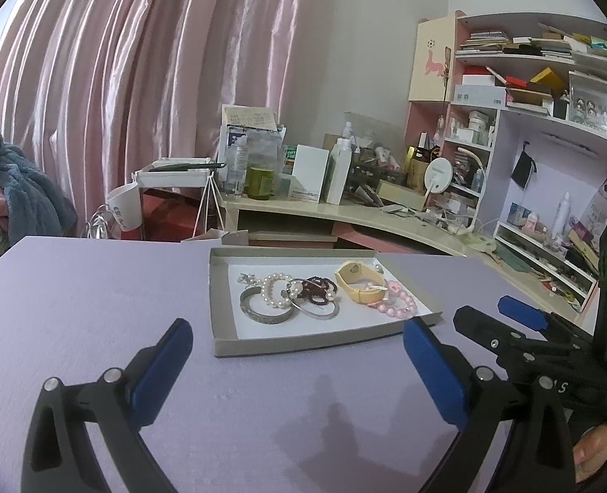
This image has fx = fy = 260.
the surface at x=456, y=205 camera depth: 39.8 in
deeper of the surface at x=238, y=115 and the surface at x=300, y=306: the surface at x=238, y=115
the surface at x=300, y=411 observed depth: 7.3 in
